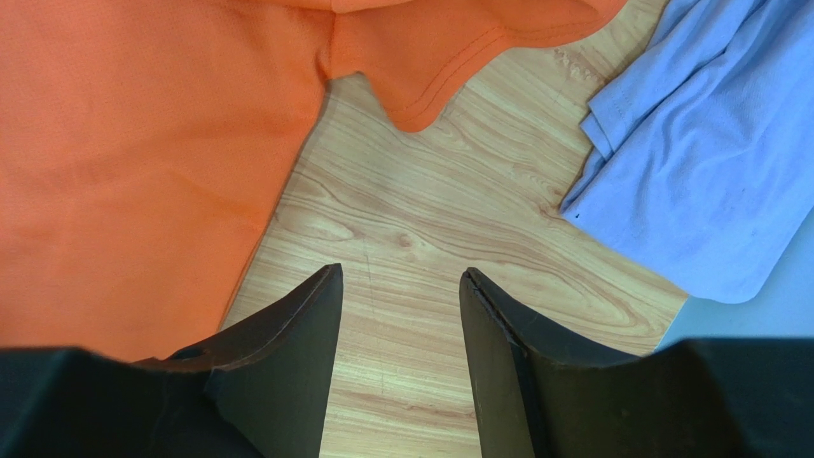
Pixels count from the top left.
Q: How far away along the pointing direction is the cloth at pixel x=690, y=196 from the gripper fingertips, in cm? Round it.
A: 11 cm in the pointing direction.
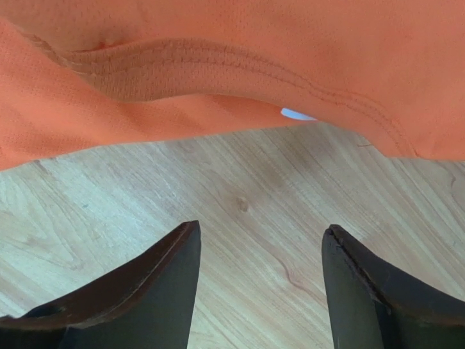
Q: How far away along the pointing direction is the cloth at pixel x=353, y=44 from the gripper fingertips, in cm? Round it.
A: 7 cm in the pointing direction.
